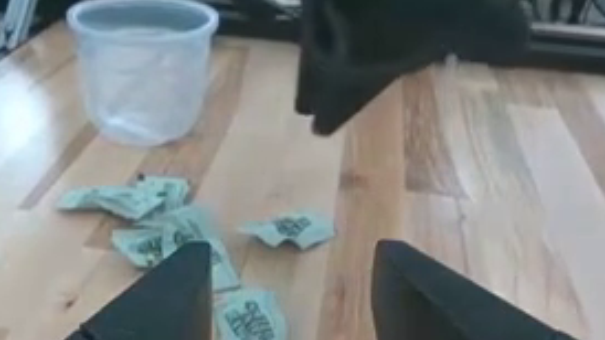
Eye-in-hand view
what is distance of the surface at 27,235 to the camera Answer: Looking through the camera, the surface at 27,235 is about 386 mm away.
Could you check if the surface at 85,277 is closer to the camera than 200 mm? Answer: no
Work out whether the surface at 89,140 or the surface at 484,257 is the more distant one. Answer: Measured from the camera, the farther of the surface at 89,140 and the surface at 484,257 is the surface at 89,140.
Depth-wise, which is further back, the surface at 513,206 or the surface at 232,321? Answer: Of the surface at 513,206 and the surface at 232,321, the one with the larger depth is the surface at 513,206.
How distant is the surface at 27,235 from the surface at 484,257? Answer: The surface at 27,235 lies at a distance from the surface at 484,257 of about 255 mm.
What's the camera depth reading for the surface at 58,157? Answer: Seen from the camera, the surface at 58,157 lies at a depth of 468 mm.
